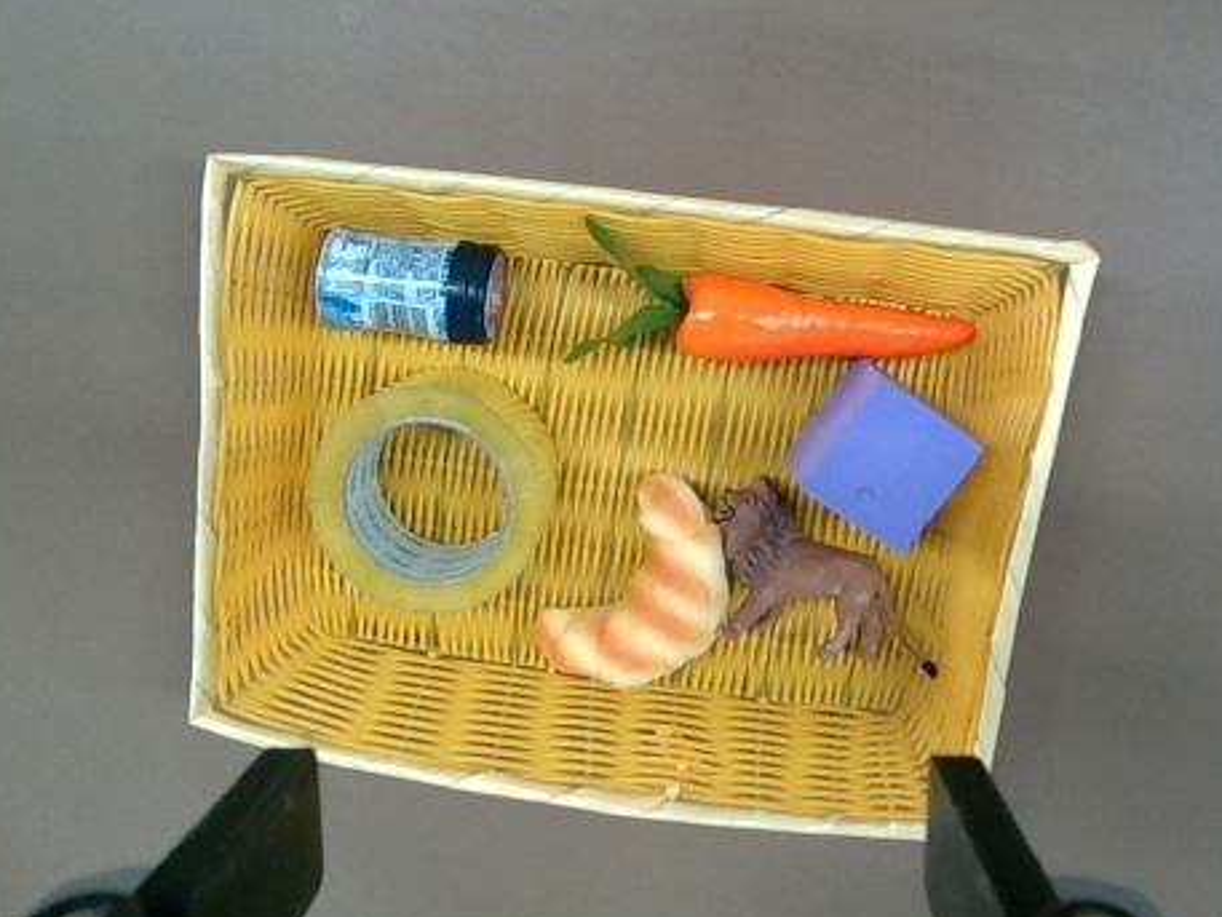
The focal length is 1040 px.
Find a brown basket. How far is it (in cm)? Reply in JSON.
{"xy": [763, 733], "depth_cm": 53.3}
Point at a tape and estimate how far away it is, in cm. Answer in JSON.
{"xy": [394, 565], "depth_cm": 50.2}
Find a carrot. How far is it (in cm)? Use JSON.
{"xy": [734, 319], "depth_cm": 48.1}
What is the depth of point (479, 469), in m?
0.534
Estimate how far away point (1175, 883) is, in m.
0.568
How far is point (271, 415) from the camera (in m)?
0.508
